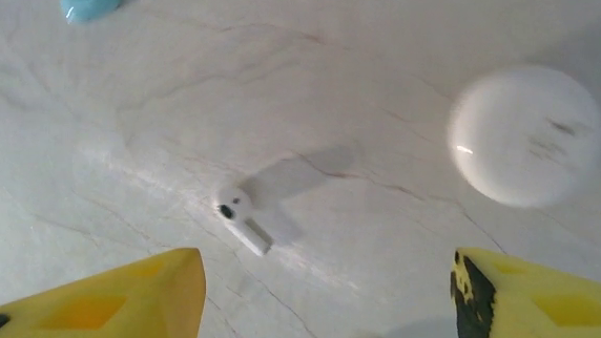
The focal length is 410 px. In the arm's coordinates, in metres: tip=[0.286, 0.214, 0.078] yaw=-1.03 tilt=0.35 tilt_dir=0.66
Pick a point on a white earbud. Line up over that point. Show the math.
White earbud: at (233, 202)
Spot straight below the gripper: (334, 182)
Error right in the picture ≈ -0.039 m
Error up in the picture ≈ -0.006 m
Picture right, in the arm's axes = (cos(yaw), sin(yaw)) = (cos(-1.03), sin(-1.03)) = (0.515, -0.857)
Picture up, in the arm's axes = (-sin(yaw), cos(yaw)) = (0.857, 0.515)
Move = error right * picture right + error up * picture up = -0.039 * (0.515, -0.857) + (-0.006) * (0.857, 0.515) = (-0.025, 0.030) m
New position = tip + move = (0.286, 0.214) + (-0.025, 0.030) = (0.261, 0.244) m
Distance to move = sqrt((-0.025)^2 + 0.030^2) = 0.039 m
Lined up to begin with (within 0.02 m)? 0.039 >= 0.02, so no
